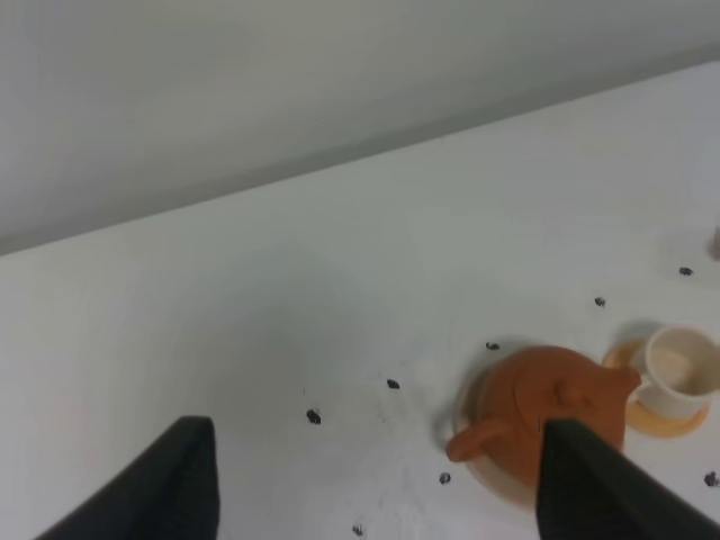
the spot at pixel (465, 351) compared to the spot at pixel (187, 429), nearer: The spot at pixel (187, 429)
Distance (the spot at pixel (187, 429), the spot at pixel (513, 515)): 0.367 metres
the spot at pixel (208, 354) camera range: 0.484 metres
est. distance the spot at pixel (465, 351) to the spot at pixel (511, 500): 0.106 metres
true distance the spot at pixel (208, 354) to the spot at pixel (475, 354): 0.190 metres
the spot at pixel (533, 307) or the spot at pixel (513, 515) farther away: The spot at pixel (533, 307)
